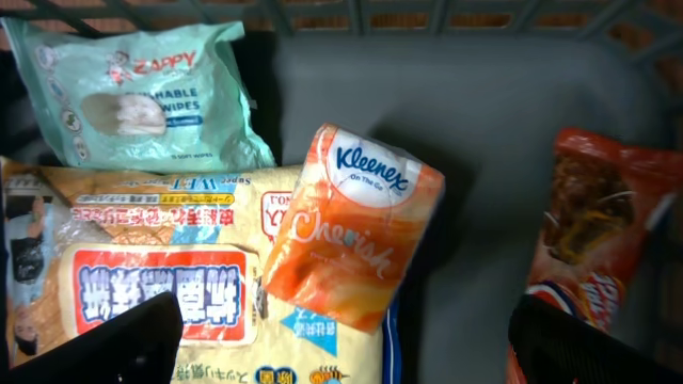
Which one's nearer, the orange Kleenex tissue pack seen at (352, 230) or the green wipes pack seen at (140, 96)? Reply in plain English.
Answer: The orange Kleenex tissue pack sits closer.
Calculate the distance from the spot at (589, 205) to the spot at (473, 85). [mm] Reply in plain English.
Answer: Looks like 78 mm.
i need the depth for the spot at (473, 85)
[mm] Reply in plain English.
Answer: It's about 174 mm away.
Along the viewing direction, how far away is the red-brown snack bag seen at (603, 235)? [mm] Reply in plain English.
Answer: Approximately 155 mm.
Give the depth of the spot at (664, 69) relative to the camera. [mm] Reply in plain English.
Answer: About 146 mm.
